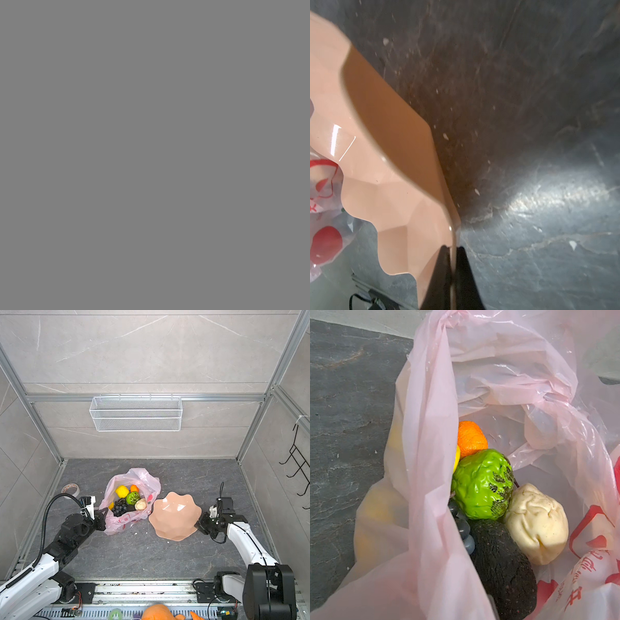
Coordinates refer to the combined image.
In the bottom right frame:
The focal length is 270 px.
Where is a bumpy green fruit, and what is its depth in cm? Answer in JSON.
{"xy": [482, 484], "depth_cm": 24.9}
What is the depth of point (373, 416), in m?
0.346
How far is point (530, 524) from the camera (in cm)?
24.0
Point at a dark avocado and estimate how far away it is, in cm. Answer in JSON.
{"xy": [502, 567], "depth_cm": 21.4}
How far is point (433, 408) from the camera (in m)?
0.116
